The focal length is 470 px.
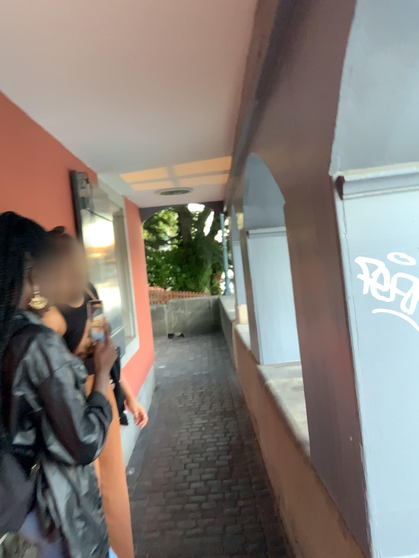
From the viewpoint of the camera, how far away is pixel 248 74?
5.75ft

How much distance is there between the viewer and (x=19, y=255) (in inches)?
47.4

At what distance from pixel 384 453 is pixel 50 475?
797 millimetres

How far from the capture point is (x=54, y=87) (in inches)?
70.4

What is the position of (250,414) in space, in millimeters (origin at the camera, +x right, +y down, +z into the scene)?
(324, 1081, 3584)

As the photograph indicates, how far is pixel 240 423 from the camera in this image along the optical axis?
13.4ft

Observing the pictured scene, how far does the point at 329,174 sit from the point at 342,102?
0.17m

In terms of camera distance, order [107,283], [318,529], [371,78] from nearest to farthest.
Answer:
[371,78] < [318,529] < [107,283]

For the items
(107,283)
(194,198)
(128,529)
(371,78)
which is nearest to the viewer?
(371,78)

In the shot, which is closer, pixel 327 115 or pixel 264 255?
pixel 327 115

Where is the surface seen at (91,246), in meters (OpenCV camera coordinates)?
(-1.03, -0.24, 4.15)

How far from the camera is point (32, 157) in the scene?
2.12 metres

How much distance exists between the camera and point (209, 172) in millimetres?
3691

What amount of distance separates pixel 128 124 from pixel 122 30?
886 millimetres

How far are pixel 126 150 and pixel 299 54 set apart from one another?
1.84 m

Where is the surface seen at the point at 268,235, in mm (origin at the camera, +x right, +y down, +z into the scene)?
(407, -255, 3186)

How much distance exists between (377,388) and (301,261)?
0.43 metres

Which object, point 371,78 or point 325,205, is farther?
point 325,205

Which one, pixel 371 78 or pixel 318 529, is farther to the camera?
pixel 318 529

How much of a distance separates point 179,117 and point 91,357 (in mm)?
1333

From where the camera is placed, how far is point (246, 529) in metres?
2.53

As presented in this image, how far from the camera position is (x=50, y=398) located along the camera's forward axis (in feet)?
3.58

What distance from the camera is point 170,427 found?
4.17 meters
